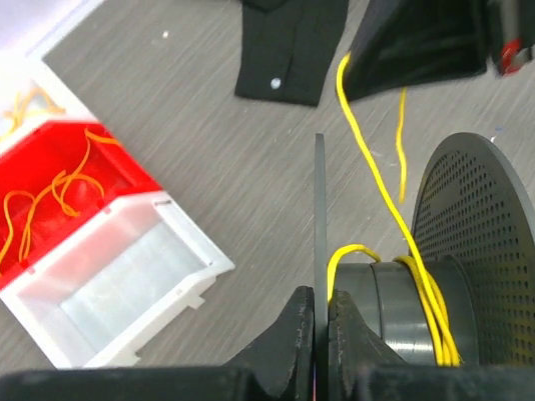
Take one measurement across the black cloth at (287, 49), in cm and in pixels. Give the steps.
True size ≈ 12.2 cm
Endpoints: (243, 46), (334, 53)
Size in the image = sqrt((334 - 243)^2 + (53 - 46)^2) = 91 px
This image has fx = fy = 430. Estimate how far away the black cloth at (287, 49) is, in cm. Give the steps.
Depth = focal length * true size / size in the image = 430 * 12.2 / 91 = 57.6 cm
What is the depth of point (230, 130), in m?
0.55
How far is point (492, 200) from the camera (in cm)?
15.3
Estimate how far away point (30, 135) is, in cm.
44.8
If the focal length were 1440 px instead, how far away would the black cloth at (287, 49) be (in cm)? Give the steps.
Depth = focal length * true size / size in the image = 1440 * 12.2 / 91 = 193.1 cm
